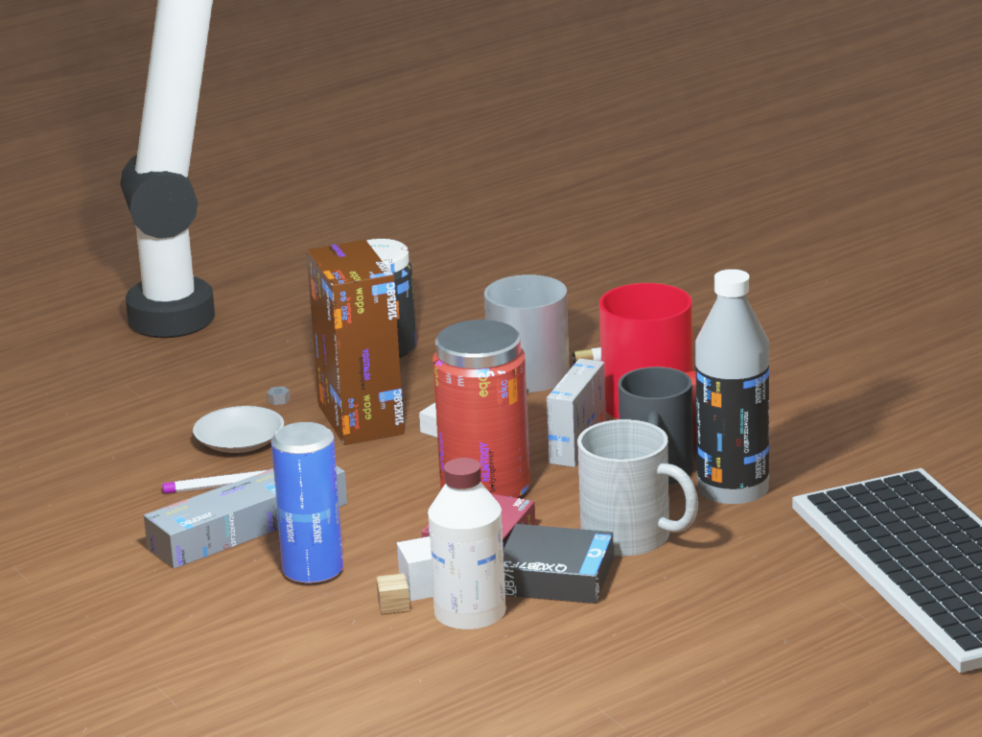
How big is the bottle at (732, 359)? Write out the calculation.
True size: about 21.5 cm
Opposite edges: (732, 270), (732, 503)
Apparent size = 503 - 270 = 233 px
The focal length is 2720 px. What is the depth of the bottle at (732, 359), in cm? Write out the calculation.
Depth = focal length * true size / apparent size = 2720 * 21.5 / 233 = 251.0 cm
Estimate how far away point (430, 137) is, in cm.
330.2
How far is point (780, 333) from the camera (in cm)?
275.9
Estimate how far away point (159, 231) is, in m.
2.766
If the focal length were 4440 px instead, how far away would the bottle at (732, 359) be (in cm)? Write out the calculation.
Depth = focal length * true size / apparent size = 4440 * 21.5 / 233 = 409.7 cm
